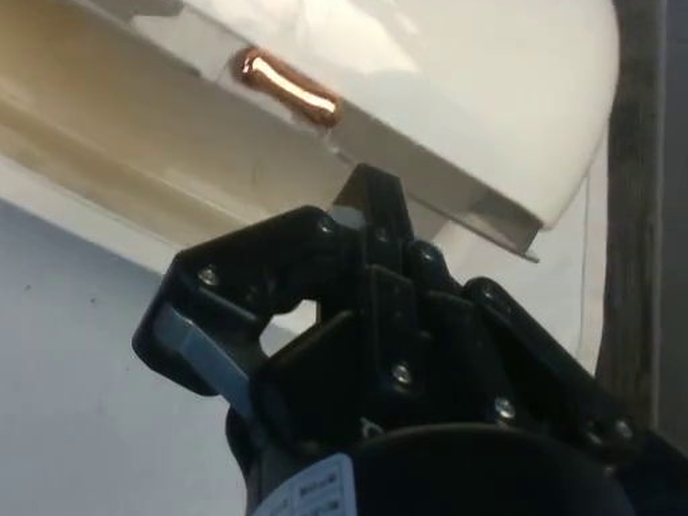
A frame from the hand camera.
**Question:** The copper handle, length end to end? Use cm.
**Answer:** 4.5 cm, roughly.

**Question:** how wide the copper handle is? Use cm.
**Answer:** Something like 1.2 cm.

**Question:** What's the depth to the copper handle? Use cm.
**Answer:** Depth: 30.1 cm.

